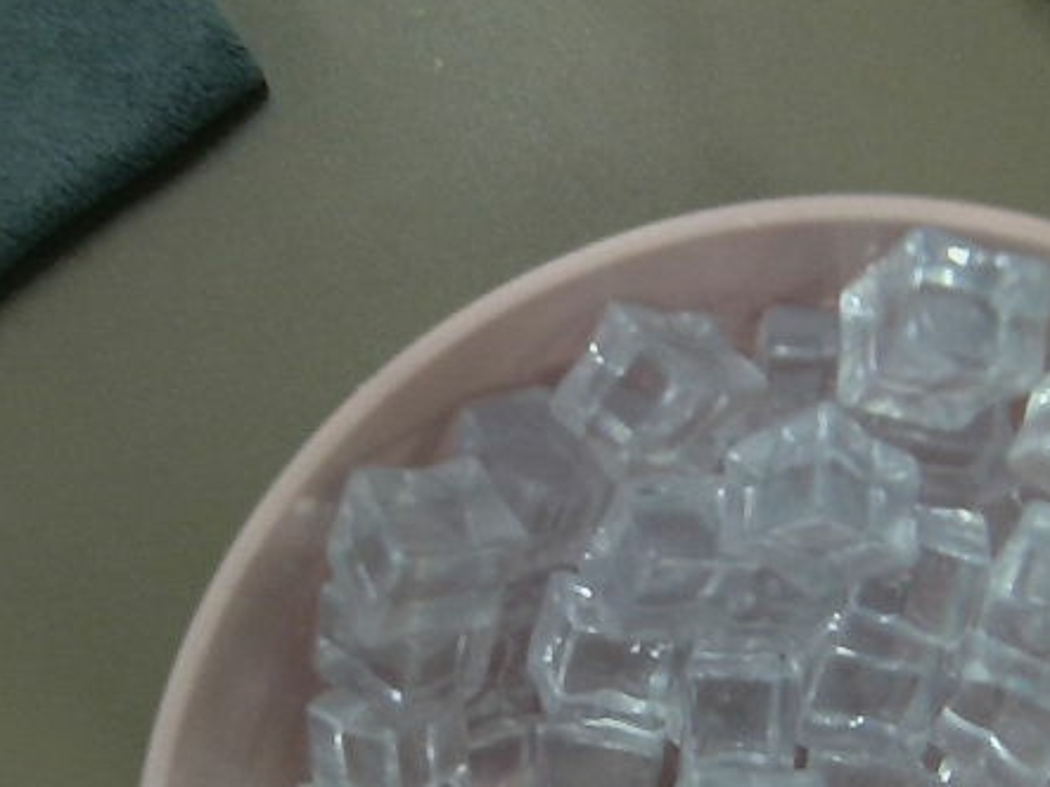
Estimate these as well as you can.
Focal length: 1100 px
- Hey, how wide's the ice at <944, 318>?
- 3.0 cm.
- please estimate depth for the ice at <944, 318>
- 16.0 cm.
